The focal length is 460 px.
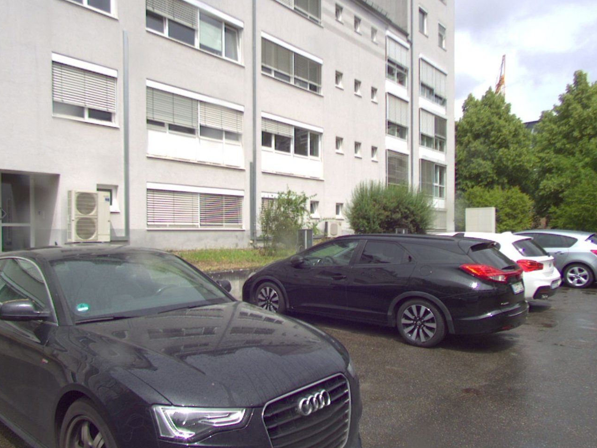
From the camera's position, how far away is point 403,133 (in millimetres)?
28447

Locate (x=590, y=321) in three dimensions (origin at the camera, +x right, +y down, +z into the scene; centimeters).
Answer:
(734, 241, 1239)

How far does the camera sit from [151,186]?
45.9 feet

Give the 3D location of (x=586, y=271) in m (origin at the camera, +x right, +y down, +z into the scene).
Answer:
(7.40, 1.19, 12.69)

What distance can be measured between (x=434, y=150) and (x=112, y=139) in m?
23.3

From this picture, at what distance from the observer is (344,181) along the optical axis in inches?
892

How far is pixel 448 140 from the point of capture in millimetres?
33407

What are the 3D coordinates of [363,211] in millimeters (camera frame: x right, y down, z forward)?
(2288, -437, 17020)

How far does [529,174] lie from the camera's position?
131 ft

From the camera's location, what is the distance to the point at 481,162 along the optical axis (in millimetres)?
39777

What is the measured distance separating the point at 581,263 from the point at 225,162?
11183 millimetres

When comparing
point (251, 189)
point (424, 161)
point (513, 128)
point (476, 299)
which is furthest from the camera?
point (513, 128)

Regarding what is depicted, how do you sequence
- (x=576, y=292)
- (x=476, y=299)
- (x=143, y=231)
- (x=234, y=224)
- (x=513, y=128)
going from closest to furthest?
(x=476, y=299) < (x=576, y=292) < (x=143, y=231) < (x=234, y=224) < (x=513, y=128)

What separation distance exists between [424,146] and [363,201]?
14.8m

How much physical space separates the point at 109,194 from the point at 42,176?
1.79 m

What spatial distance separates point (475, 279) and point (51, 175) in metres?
10.4

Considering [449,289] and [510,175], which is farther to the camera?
[510,175]

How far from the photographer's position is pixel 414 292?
20.3 feet

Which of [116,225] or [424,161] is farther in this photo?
[424,161]

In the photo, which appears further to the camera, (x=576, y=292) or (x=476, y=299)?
(x=576, y=292)

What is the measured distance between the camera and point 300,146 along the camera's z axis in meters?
22.9

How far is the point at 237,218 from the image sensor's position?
17.1 meters

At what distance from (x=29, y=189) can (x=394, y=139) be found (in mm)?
19796
